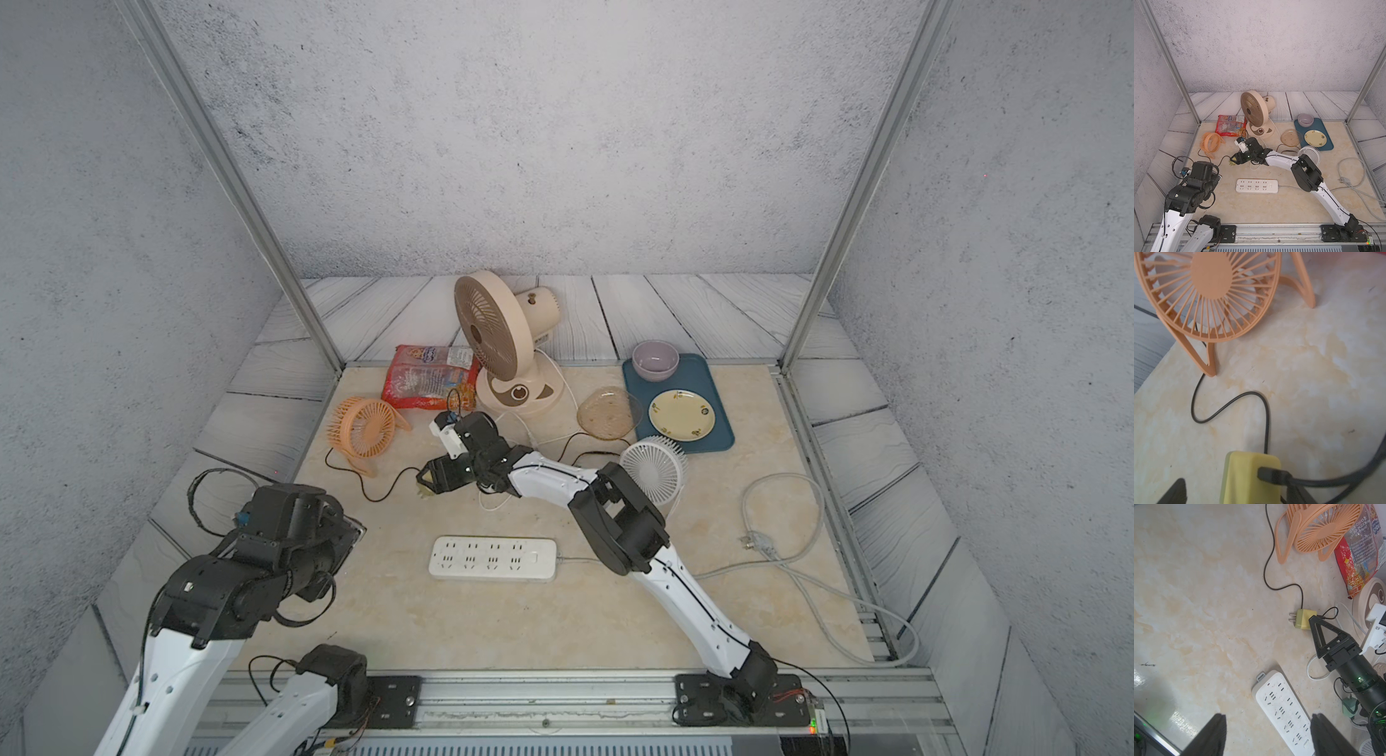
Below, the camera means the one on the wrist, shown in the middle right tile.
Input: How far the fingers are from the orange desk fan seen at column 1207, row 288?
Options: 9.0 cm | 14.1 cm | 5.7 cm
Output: 14.1 cm
